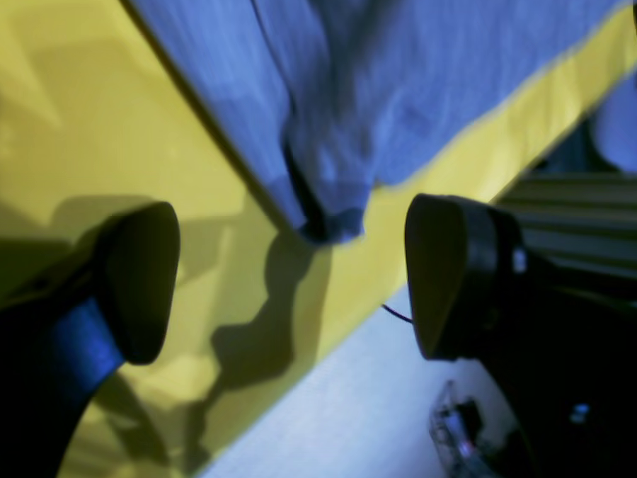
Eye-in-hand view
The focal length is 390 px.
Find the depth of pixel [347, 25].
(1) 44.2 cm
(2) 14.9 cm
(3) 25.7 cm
2
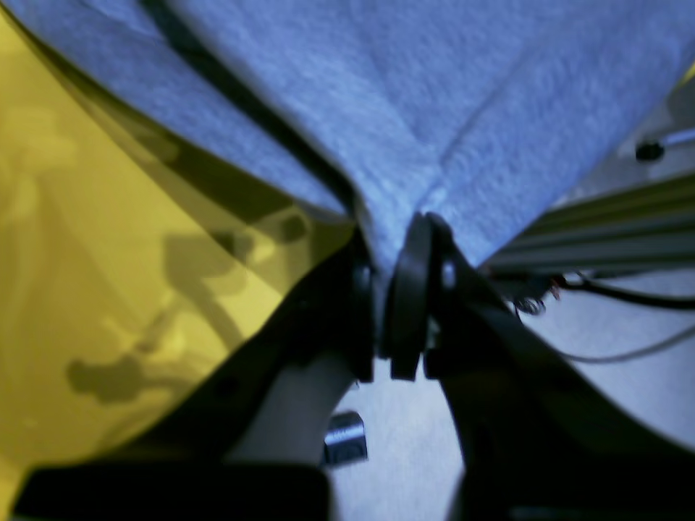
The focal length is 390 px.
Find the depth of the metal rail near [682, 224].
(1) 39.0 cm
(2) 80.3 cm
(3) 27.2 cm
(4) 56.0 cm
3
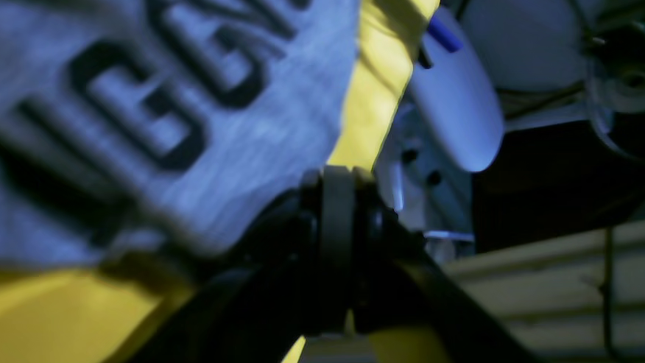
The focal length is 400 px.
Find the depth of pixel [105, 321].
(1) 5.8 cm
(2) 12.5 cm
2
